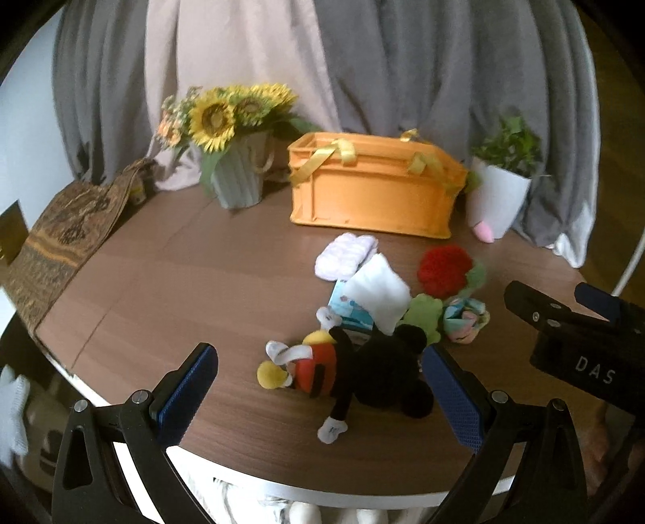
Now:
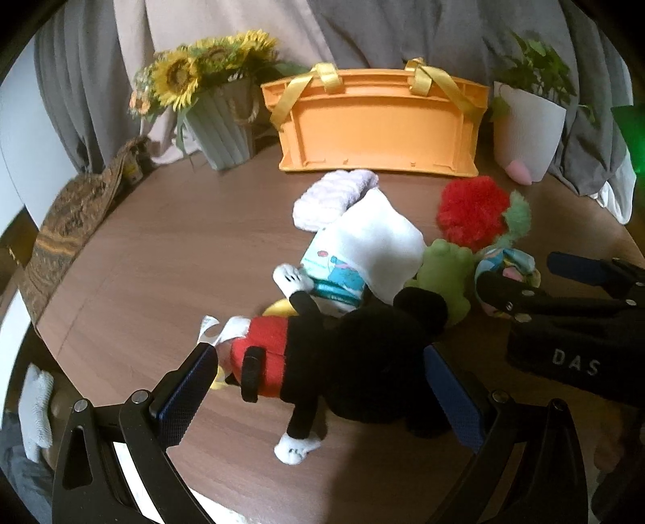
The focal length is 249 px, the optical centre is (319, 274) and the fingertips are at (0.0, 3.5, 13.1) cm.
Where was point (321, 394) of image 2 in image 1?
[353, 392]
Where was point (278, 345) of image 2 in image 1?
[331, 362]
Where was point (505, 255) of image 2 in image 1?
[465, 302]
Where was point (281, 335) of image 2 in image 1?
[332, 356]
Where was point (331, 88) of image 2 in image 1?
[347, 161]
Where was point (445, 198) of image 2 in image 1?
[426, 262]
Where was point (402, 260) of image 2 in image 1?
[396, 305]
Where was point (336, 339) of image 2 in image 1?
[363, 356]
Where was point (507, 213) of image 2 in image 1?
[469, 273]
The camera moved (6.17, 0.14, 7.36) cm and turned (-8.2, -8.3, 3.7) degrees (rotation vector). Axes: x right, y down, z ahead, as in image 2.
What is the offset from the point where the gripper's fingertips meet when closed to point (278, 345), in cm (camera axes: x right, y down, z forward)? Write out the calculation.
Match in image 1: (331, 362)
Lens distortion: small
Corrected for the turn = (331, 362) rotated by (8.2, 8.3, -3.7) degrees = (371, 323)
Shift in x = 371 - 278 = 93 px
Pixels from centre = 371 - 319 = 52 px
Depth = (focal length × move right - pixels from centre × move ahead) / shift = (249 × 6.17 - 52 × 7.36) / 93 = (1536.33 - 382.72) / 93 = 1153.61 / 93 = 12.4 cm
Right of the camera ≈ -2.2 cm
Down from the camera ≈ 3.7 cm
Offset = (right, down, depth) - fingertips = (-2.2, 3.7, 12.4) - (0.0, 3.5, 13.1) = (-2.2, 0.2, -0.7) cm
Would the fingertips close on that exact spot? maybe
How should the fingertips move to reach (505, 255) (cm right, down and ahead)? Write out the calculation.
Match in image 1: (465, 302)
Lens distortion: too large to triangulate
Depth by eye ≈ 13.6 cm
Right of the camera ≈ 12.8 cm
Down from the camera ≈ -1.3 cm
Offset = (right, down, depth) - fingertips = (12.8, -1.3, 13.6) - (0.0, 3.5, 13.1) = (12.8, -4.8, 0.5) cm
Would the fingertips close on that exact spot? no
